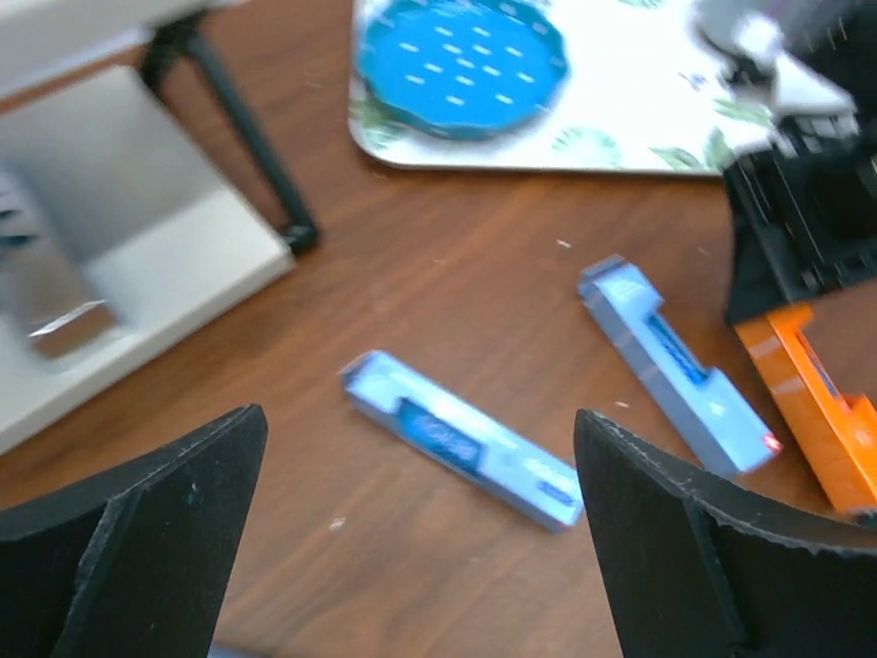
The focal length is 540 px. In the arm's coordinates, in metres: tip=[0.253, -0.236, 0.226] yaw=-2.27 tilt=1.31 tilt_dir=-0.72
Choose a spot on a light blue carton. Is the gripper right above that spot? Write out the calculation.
Light blue carton: at (446, 428)
Going straight down, the gripper lands at: (412, 525)
Gap right in the picture: about 0.019 m
Gap up in the picture: about 0.053 m
Picture right, in the arm's axes = (cos(yaw), sin(yaw)) = (cos(-2.27), sin(-2.27)) = (-0.644, -0.765)
Picture up, in the arm's axes = (-sin(yaw), cos(yaw)) = (0.765, -0.644)
Move = gap right * picture right + gap up * picture up = 0.019 * (-0.644, -0.765) + 0.053 * (0.765, -0.644) = (0.028, -0.049) m
Goal = tip + move = (0.253, -0.236) + (0.028, -0.049) = (0.281, -0.285) m
Distance to move = sqrt(0.028^2 + (-0.049)^2) = 0.056 m
Lined up (within 0.02 m)? 0.056 >= 0.02, so no
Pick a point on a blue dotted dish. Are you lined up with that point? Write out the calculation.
Blue dotted dish: at (461, 69)
Going straight down, the gripper lands at: (412, 525)
Gap right in the picture: about 0.036 m
Gap up in the picture: about 0.397 m
Picture right, in the arm's axes = (cos(yaw), sin(yaw)) = (cos(-2.27), sin(-2.27)) = (-0.644, -0.765)
Picture up, in the arm's axes = (-sin(yaw), cos(yaw)) = (0.765, -0.644)
Move = gap right * picture right + gap up * picture up = 0.036 * (-0.644, -0.765) + 0.397 * (0.765, -0.644) = (0.281, -0.283) m
Goal = tip + move = (0.253, -0.236) + (0.281, -0.283) = (0.534, -0.519) m
Distance to move = sqrt(0.281^2 + (-0.283)^2) = 0.399 m
Lined up (within 0.02 m)? 0.399 >= 0.02, so no
